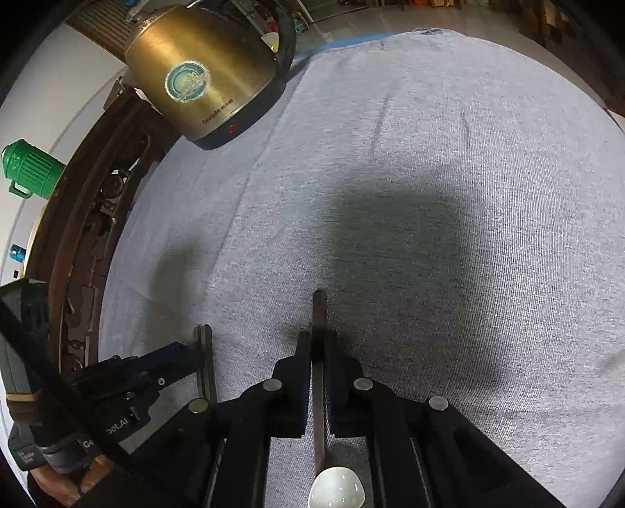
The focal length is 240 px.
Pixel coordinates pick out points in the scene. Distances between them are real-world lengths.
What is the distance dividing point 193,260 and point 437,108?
0.804 feet

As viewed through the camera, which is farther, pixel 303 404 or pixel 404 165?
pixel 404 165

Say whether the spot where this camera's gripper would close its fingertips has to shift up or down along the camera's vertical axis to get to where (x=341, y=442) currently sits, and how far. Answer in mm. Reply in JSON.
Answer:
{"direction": "down", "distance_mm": 52}

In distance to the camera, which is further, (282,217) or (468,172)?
(282,217)

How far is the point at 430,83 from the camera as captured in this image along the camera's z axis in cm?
14.2

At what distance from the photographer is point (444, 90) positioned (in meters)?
0.14

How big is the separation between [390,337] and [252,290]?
0.09 metres

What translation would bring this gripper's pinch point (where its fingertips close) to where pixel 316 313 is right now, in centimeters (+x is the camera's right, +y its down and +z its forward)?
(-0.1, -1.6, 0.1)

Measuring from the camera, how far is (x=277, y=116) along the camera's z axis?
21.6 centimetres

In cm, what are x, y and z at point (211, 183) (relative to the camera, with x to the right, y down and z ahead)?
(-11.4, -10.0, 22.8)

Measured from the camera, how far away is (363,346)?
0.12m

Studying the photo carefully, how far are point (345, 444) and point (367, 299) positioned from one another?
8.0 cm

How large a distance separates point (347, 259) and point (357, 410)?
82mm

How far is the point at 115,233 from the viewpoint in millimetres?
394

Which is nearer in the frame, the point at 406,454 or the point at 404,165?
the point at 406,454

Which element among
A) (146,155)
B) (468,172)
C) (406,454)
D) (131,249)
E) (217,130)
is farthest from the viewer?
(146,155)

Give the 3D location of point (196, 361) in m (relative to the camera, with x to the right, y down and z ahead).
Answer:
(-0.089, 0.063, 0.154)

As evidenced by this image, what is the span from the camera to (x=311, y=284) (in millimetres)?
139

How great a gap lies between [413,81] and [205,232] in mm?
240

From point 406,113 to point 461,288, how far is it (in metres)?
0.14

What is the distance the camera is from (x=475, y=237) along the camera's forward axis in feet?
0.34

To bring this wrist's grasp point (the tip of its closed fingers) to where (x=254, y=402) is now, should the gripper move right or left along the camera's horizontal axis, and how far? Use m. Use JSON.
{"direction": "left", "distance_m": 0.025}

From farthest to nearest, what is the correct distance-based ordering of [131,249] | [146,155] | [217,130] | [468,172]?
1. [146,155]
2. [131,249]
3. [217,130]
4. [468,172]

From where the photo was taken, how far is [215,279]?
178mm

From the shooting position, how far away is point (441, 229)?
4.50 inches

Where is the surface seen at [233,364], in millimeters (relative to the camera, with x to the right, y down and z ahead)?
(-57, 60, 149)

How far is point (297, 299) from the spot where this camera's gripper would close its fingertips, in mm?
29
